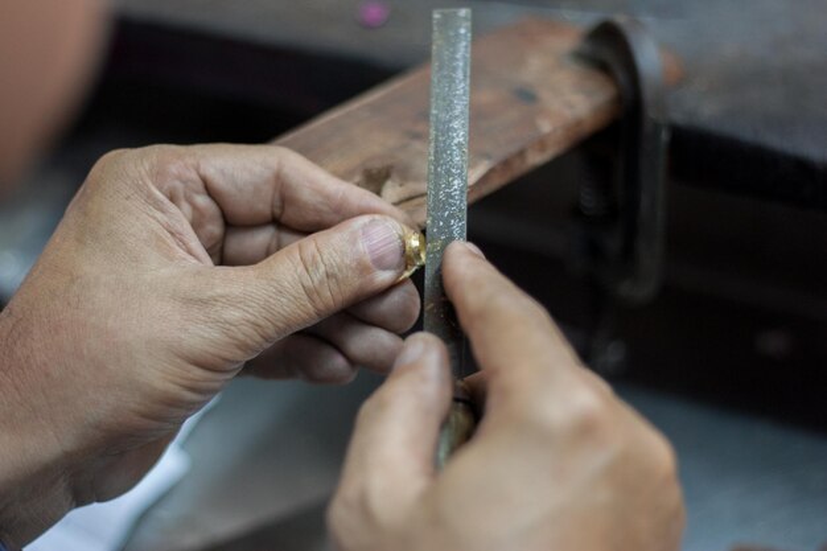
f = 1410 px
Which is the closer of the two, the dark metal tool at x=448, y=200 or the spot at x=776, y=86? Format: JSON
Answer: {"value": "dark metal tool at x=448, y=200"}
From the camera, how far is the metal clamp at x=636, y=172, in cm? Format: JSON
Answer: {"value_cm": 59.8}
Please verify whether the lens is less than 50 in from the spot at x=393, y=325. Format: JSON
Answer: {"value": true}
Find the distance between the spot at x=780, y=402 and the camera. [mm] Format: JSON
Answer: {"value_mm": 688}
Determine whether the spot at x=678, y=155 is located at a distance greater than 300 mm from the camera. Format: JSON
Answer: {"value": true}
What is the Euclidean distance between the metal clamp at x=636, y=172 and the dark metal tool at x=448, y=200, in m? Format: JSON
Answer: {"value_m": 0.123}
